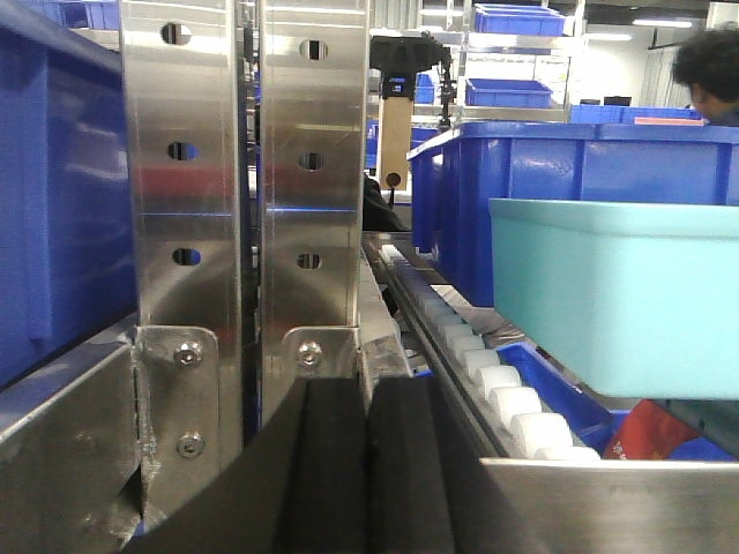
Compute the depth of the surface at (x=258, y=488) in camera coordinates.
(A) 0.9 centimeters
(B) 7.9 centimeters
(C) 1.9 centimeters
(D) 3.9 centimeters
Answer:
B
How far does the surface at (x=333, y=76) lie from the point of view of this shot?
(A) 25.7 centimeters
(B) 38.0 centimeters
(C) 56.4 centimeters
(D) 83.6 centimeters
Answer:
A
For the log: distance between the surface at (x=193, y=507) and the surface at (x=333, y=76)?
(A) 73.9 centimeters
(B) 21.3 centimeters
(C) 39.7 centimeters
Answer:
B
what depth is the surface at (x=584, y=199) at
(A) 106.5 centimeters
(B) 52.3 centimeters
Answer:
B
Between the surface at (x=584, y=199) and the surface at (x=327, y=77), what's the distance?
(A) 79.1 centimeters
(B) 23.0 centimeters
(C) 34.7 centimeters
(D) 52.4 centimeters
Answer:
C
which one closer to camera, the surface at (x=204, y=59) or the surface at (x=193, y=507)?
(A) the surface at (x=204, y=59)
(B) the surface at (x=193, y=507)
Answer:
B
